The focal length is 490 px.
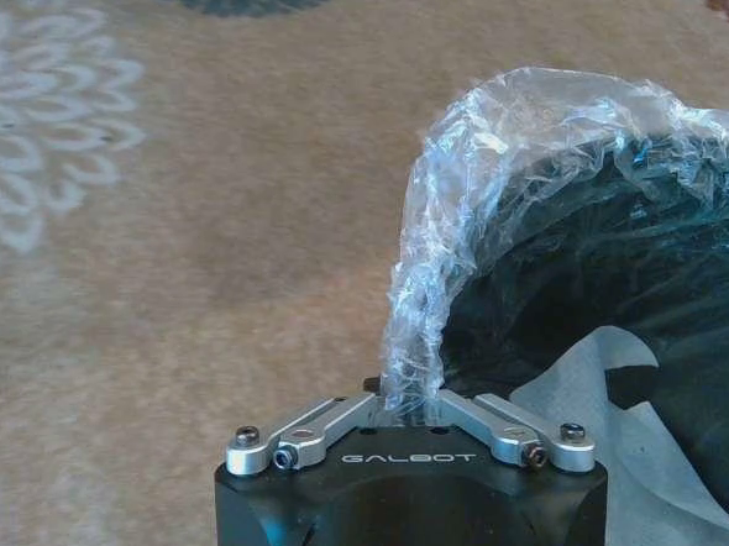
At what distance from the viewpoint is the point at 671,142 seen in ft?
0.602

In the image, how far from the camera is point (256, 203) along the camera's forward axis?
0.516 metres

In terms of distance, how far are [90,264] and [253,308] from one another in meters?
0.156

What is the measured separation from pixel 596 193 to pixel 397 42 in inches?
22.14

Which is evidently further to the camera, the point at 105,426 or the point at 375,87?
the point at 375,87

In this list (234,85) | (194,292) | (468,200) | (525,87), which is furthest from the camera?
(234,85)

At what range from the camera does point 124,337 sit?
0.430 metres

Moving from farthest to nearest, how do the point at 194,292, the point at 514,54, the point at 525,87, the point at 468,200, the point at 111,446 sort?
the point at 514,54
the point at 194,292
the point at 111,446
the point at 525,87
the point at 468,200

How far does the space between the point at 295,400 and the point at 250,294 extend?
111 millimetres

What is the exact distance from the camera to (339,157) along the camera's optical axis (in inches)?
22.21

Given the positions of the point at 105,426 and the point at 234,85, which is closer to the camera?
the point at 105,426

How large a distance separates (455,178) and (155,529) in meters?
0.361

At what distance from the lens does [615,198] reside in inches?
7.86

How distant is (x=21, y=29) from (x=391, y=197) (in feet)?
1.530

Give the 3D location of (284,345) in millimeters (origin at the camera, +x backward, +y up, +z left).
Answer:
(-455, -67, 74)

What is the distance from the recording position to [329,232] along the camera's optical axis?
0.517 m

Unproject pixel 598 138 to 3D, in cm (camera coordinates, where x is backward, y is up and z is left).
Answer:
(-17.6, 4.9, -8.6)

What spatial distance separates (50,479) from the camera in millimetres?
373

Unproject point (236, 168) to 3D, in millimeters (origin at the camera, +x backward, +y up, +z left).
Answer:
(-530, 114, 139)

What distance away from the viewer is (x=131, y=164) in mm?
507

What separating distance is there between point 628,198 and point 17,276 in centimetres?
48.4

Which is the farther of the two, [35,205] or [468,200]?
[35,205]

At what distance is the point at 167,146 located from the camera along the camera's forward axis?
52.6 centimetres
